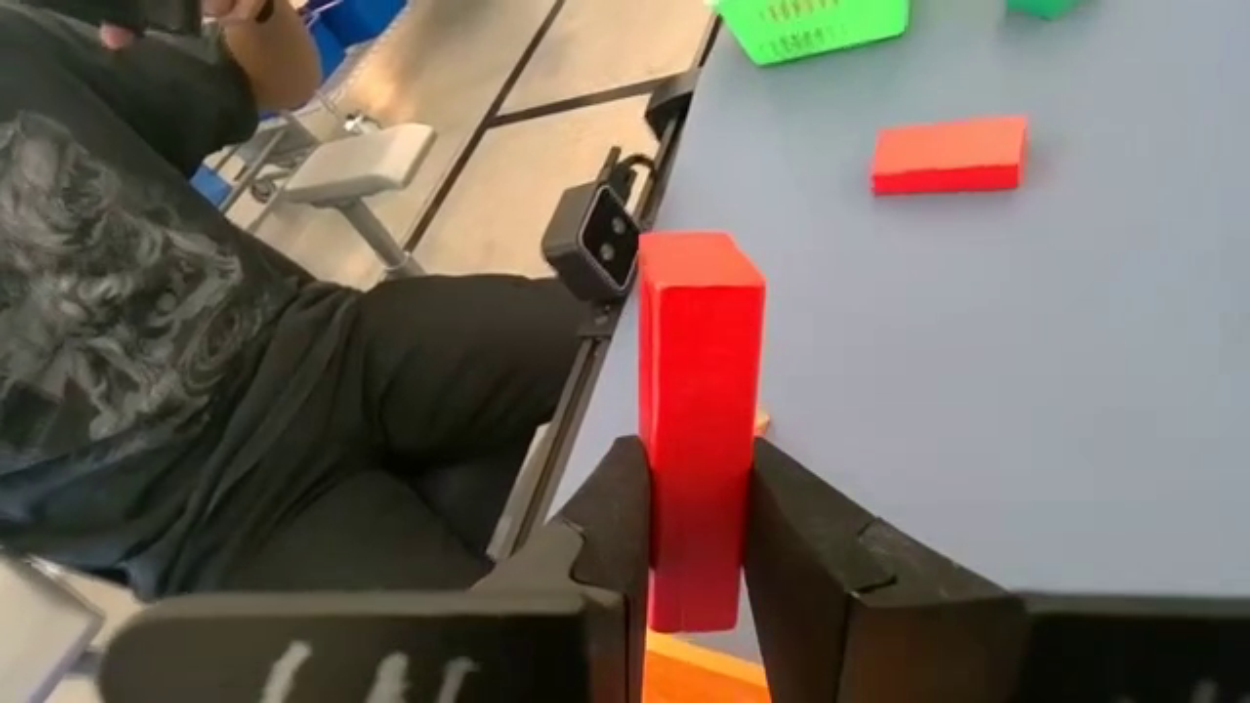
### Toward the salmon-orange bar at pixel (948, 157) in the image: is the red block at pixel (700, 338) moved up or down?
Up

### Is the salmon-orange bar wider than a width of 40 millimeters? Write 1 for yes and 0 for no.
0

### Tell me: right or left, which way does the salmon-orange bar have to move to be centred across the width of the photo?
Left

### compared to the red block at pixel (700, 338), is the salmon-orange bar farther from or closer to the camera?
Farther

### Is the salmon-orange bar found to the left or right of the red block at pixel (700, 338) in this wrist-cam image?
Right

